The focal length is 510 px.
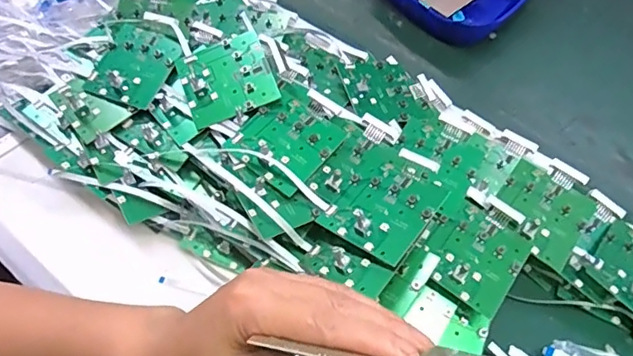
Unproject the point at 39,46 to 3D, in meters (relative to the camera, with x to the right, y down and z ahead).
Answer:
(-0.302, -0.143, 0.557)

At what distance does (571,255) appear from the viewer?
42.3 centimetres

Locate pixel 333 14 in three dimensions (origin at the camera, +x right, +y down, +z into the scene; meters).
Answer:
(0.021, -0.201, 0.629)

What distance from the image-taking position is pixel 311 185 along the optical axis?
42.0 cm

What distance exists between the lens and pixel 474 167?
0.46 m

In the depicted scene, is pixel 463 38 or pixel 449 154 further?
pixel 463 38

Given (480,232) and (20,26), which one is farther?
(20,26)

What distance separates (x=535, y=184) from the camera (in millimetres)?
457

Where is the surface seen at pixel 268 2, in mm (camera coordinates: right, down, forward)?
(-55, -203, 592)

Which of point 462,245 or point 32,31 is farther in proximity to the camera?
point 32,31

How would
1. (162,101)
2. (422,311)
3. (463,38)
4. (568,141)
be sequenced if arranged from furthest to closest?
(463,38)
(568,141)
(162,101)
(422,311)

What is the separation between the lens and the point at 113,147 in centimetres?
45.9

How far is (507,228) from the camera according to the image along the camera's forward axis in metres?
0.43

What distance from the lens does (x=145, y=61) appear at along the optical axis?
1.571 feet

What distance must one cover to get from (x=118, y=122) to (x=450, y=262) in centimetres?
31.2

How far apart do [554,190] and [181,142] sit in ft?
1.09

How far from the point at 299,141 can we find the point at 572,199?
24.6cm

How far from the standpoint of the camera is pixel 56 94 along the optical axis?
0.48 meters

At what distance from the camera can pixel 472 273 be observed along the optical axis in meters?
0.41

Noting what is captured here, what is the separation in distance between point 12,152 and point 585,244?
0.54 meters

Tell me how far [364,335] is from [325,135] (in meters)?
0.23

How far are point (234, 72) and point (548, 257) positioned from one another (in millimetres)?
313

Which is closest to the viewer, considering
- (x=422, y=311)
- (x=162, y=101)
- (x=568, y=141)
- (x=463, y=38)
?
(x=422, y=311)
